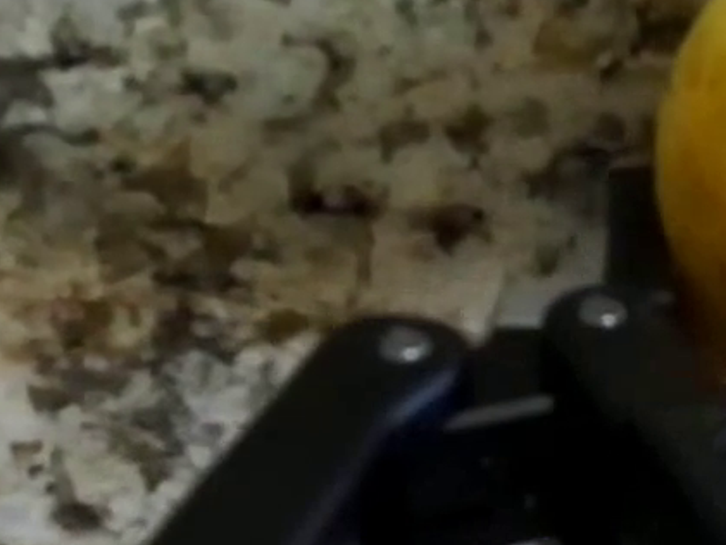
I want the depth gap: how far behind the spot at (226, 490) is the spot at (671, 7), in inches? A rough figure will do.
2 in.

depth from camera for the spot at (200, 294)
(Unit: inches) A rough figure will do.
7 in.

If I'm looking through this camera, how far away is the spot at (333, 43), in inches? A rough figure will do.
6 in.

What's the length of the vector from the spot at (226, 490) to the spot at (187, 468), in inches? A rough figure will do.
3 in.

